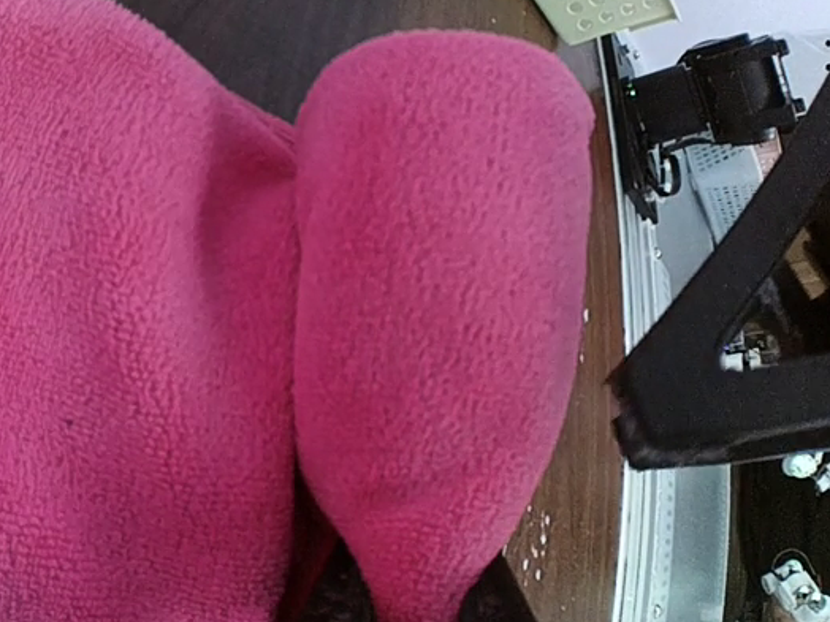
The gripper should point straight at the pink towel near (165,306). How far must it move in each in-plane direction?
0.038 metres left / 0.050 metres up
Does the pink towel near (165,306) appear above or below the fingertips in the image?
above
